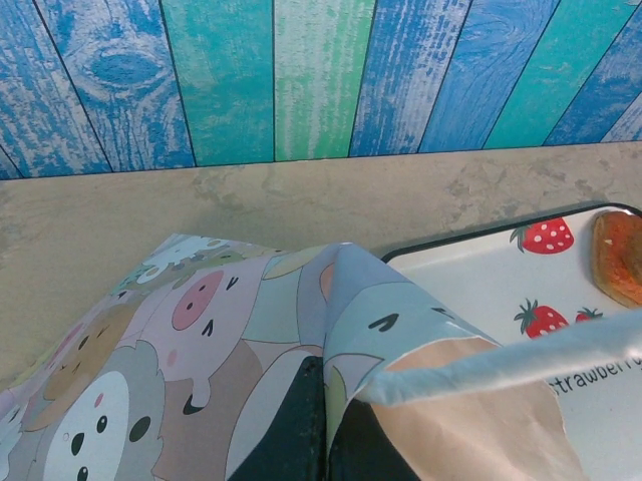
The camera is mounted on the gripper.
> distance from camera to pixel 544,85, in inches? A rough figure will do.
It's roughly 18in from the lens.
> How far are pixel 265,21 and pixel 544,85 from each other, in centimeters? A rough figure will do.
Roughly 34cm in a straight line.
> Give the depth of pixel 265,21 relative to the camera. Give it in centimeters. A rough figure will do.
35cm or so.
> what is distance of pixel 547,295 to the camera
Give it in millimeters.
Pixel 547,295 sits about 396mm away.
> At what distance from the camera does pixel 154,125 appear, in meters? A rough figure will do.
Close to 0.42m.
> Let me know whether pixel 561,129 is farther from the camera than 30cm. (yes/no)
Yes
